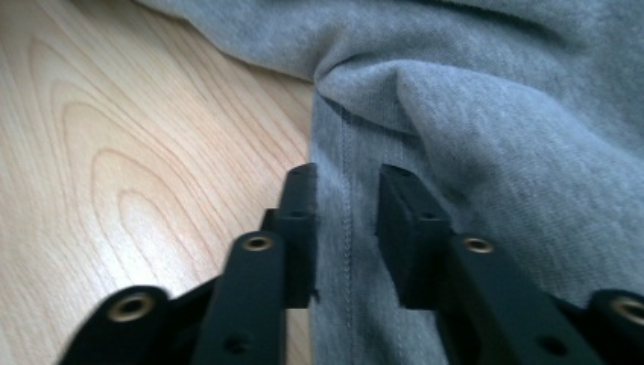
The z-distance from the camera to the spot at column 316, row 146 is 11.0 cm.
In this image, the depth of the garment located at column 492, row 114 is roughly 8.3 cm.
The spot at column 459, row 64 and the spot at column 192, row 181 sit about 9.6 cm from each other.
